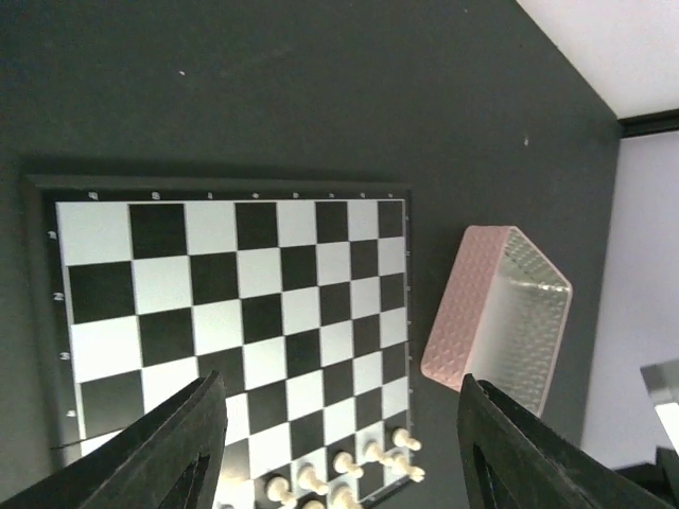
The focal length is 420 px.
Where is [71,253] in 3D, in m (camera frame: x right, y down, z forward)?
(-0.140, -0.002, 0.214)

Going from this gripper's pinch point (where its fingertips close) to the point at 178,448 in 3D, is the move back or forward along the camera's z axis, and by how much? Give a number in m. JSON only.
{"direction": "back", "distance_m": 0.026}

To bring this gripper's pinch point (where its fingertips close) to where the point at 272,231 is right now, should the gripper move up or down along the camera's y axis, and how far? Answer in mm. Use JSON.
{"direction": "up", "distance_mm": 51}

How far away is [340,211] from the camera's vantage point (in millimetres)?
322

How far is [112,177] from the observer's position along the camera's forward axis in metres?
0.225

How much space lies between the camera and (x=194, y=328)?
256mm

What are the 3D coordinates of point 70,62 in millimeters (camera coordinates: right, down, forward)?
(-146, -106, 222)

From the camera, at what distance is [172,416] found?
0.070 metres

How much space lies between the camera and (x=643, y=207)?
2.392 ft

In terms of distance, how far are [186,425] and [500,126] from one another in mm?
498

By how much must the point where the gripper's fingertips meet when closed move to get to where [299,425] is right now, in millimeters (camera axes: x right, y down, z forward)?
(-32, 93, 213)

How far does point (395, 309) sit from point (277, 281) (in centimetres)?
12.2

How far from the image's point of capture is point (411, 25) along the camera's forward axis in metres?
0.383

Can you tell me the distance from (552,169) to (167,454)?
61.6 centimetres

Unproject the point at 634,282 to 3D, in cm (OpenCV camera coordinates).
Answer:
(51.1, 4.4, 71.5)

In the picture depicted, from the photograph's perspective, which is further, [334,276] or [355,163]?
[355,163]

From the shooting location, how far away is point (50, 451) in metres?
0.216

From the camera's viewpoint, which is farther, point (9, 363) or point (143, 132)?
point (143, 132)

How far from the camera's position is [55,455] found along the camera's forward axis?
21.6 centimetres

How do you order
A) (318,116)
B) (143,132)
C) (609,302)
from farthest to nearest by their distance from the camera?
(609,302) → (318,116) → (143,132)

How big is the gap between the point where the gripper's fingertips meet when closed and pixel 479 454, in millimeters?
31

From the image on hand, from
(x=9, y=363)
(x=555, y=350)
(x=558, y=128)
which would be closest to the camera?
(x=9, y=363)

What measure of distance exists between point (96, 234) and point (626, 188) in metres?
0.853

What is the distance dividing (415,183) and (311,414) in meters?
0.226

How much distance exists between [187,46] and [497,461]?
0.924 feet

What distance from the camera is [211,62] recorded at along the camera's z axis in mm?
270

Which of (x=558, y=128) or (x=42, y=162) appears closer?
(x=42, y=162)
